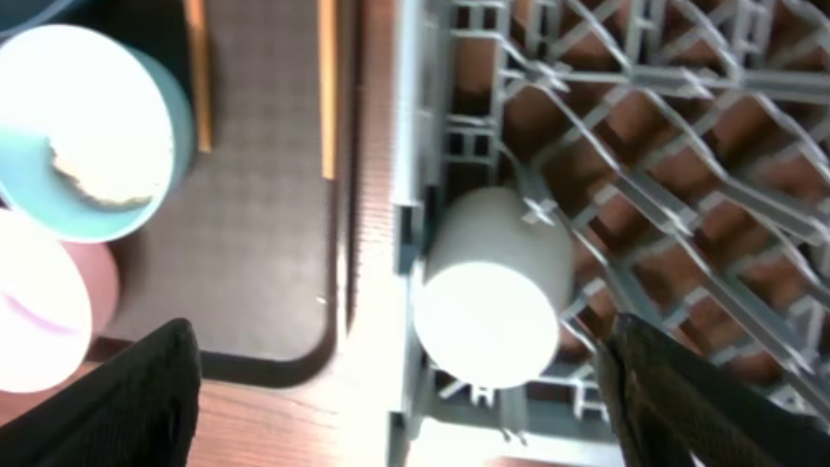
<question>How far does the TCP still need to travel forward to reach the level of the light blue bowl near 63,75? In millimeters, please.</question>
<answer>229 mm</answer>
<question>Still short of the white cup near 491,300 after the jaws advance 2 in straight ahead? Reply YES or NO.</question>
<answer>YES</answer>
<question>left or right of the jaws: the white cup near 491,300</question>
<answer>Right</answer>
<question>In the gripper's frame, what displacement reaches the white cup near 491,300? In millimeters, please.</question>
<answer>Right: 40 mm, down: 71 mm, forward: 107 mm</answer>
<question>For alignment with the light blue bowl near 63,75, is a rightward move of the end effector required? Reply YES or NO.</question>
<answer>NO</answer>
